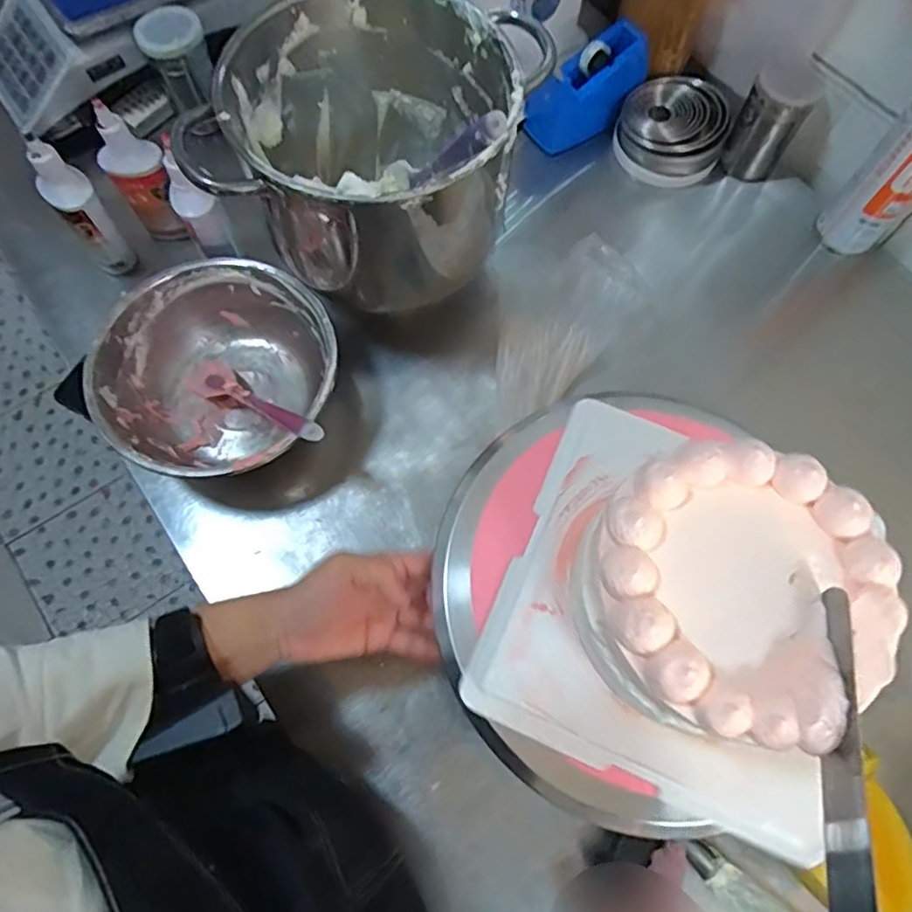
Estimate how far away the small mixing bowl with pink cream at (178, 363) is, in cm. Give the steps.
Edge pixels: (82, 371), (337, 371)
Real size ≈ 23.5 cm
Apparent size = 337 - 82 = 255 px
Focal length ≈ 610 px
Depth = focal length · real size / apparent size = 610 · 23.5 / 255 = 56.2 cm
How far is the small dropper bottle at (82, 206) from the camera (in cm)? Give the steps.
Edge pixels: (26, 142), (135, 269)
Real size ≈ 16.4 cm
Apparent size = √((135 - 26)² + (269 - 142)²) = 167 px
Depth = focal length · real size / apparent size = 610 · 16.4 / 167 = 59.9 cm
